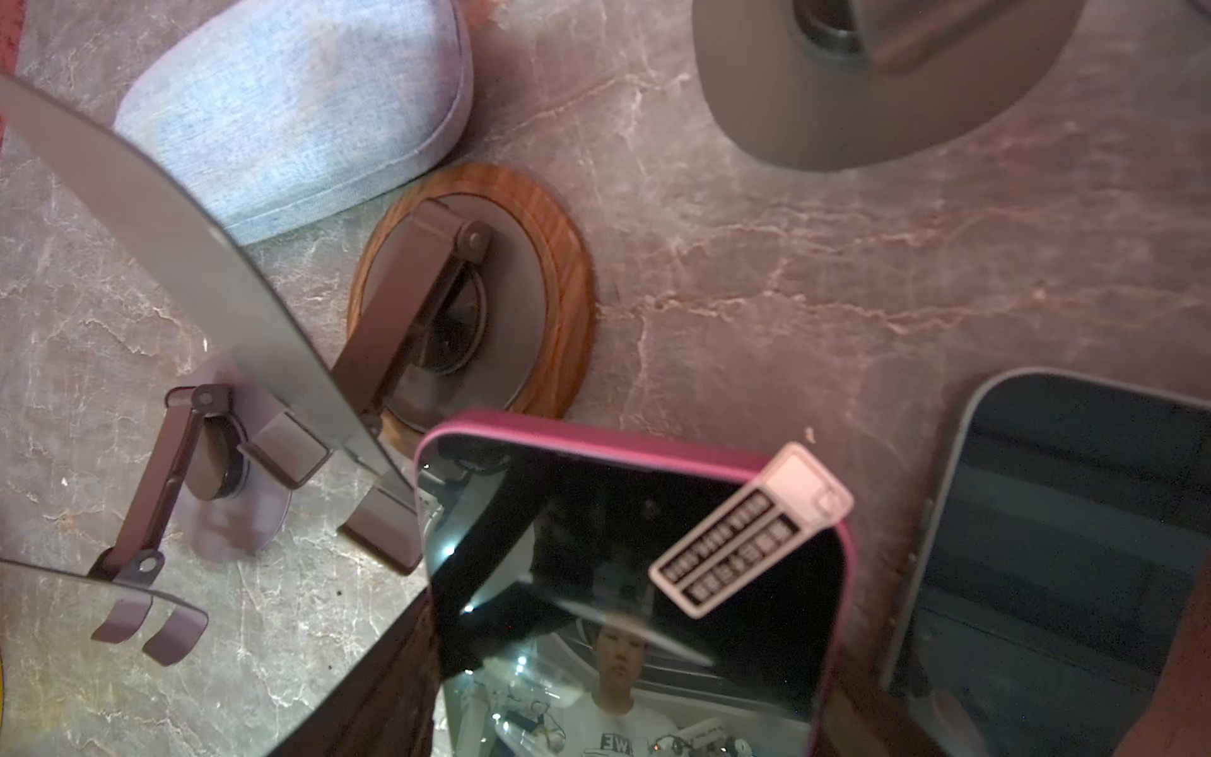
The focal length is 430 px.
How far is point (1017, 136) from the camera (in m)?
0.094
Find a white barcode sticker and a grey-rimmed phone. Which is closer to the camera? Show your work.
White barcode sticker: pixel (746, 530), depth ≈ 6.1 cm
Grey-rimmed phone: pixel (1049, 557), depth ≈ 8.3 cm
Compare the depths: 6.1 < 8.3
Answer: white barcode sticker
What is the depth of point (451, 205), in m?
0.134
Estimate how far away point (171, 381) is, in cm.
20.2
